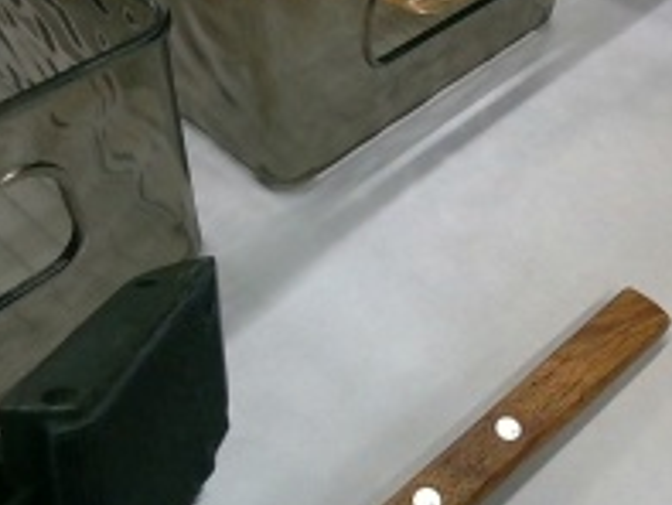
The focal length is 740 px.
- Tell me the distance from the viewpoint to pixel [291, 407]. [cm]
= 18.6
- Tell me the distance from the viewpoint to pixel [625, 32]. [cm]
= 29.3
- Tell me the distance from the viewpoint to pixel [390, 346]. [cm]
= 19.8
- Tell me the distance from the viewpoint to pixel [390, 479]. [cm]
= 17.4
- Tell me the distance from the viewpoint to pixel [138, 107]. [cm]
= 16.4
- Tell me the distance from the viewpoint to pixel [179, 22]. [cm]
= 21.5
